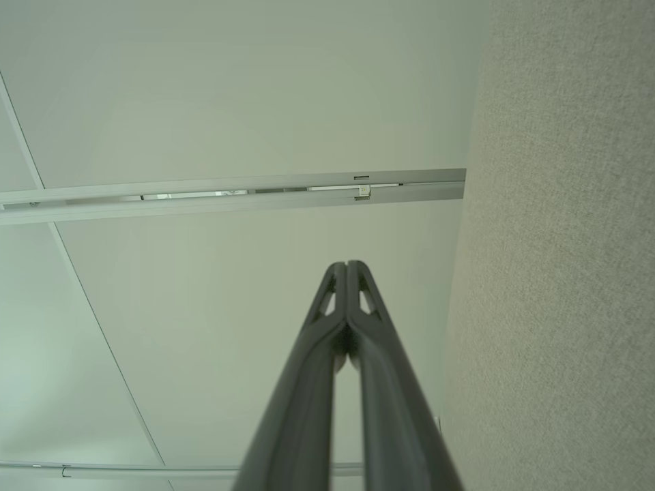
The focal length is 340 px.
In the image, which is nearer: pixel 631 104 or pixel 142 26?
pixel 631 104

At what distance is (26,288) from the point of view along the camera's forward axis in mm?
869

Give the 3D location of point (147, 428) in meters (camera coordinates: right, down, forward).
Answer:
(-0.575, 0.588, 1.078)

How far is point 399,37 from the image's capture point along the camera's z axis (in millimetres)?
612

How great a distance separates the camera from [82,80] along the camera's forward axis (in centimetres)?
66.5

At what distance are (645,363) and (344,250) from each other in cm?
65.0

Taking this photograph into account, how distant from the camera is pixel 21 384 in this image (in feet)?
3.332

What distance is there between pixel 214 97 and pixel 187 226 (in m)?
0.292

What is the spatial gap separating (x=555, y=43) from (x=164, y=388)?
3.794 ft

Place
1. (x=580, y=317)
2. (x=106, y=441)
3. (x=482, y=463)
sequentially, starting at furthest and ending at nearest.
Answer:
(x=106, y=441) > (x=482, y=463) > (x=580, y=317)

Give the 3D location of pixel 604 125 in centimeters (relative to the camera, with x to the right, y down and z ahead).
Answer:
(14.8, -6.4, 17.0)

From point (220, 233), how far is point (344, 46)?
47.6 centimetres

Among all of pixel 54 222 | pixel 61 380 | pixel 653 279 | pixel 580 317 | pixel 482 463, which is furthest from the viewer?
pixel 61 380

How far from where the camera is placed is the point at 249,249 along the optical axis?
802mm

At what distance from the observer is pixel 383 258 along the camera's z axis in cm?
80.0

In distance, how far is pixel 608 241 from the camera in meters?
0.173

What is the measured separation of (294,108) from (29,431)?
137.0cm

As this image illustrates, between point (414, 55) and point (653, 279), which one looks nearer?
point (653, 279)

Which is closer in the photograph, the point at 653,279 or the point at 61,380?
the point at 653,279

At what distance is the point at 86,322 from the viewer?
0.907 meters

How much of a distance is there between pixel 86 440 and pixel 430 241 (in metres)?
1.282

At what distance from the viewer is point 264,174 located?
0.734 m

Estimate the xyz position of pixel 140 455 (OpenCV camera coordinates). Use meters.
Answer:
(-0.631, 0.712, 1.135)
